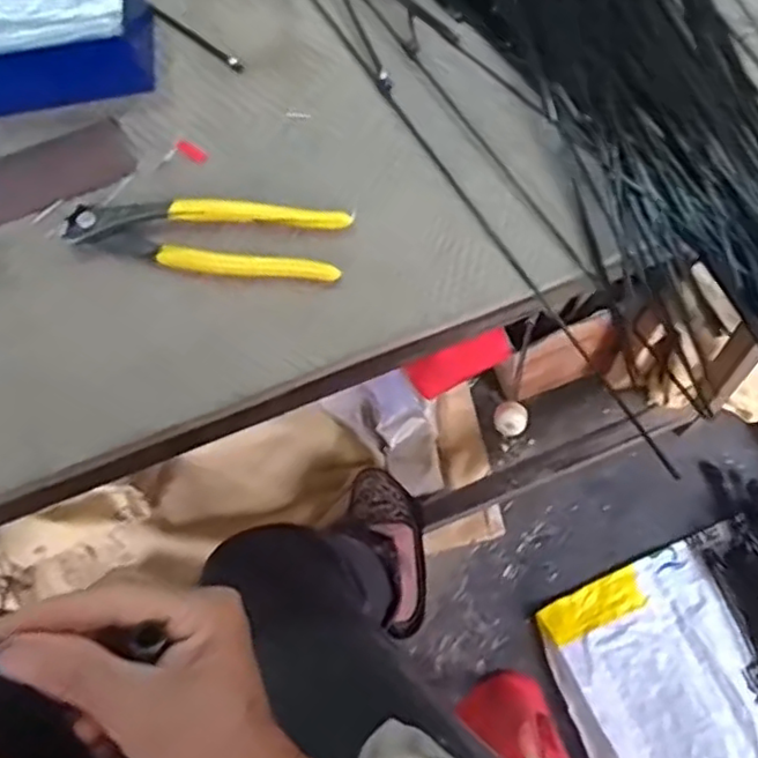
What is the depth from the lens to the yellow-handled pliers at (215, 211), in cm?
41.0
